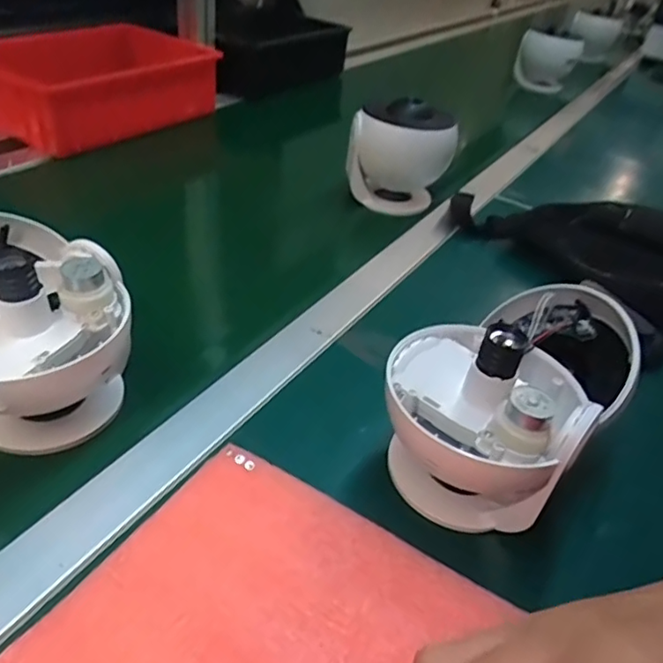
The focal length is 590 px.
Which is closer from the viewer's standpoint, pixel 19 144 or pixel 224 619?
pixel 224 619

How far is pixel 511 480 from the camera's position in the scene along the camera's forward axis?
0.996ft

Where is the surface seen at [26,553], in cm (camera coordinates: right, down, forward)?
(-19.4, 14.1, 37.3)

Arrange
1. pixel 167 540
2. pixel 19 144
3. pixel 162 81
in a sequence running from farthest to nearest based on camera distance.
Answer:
pixel 162 81, pixel 19 144, pixel 167 540

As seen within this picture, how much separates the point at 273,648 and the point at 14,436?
21.5cm

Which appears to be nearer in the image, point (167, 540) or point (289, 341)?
point (167, 540)

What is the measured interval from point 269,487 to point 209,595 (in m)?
0.072

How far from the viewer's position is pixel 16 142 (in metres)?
0.738

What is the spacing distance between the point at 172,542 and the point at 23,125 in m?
0.611

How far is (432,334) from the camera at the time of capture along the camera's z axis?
38.7 centimetres

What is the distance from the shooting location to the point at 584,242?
58.1cm

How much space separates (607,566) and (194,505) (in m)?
0.250

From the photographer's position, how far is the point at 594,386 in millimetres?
430

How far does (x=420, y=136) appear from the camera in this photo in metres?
0.600

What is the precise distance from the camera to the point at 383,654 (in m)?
0.280

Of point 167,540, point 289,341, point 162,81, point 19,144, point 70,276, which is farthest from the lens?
point 162,81

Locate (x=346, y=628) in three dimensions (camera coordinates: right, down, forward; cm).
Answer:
(0.8, 14.6, 28.8)

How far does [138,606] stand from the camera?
0.927 ft

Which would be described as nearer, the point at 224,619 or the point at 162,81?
the point at 224,619

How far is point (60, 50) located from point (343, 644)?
32.73 inches

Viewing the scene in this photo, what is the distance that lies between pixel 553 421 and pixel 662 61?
4.760 feet

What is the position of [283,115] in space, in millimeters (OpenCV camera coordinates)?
(-112, -505, 1368)

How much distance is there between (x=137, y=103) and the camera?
2.614 ft
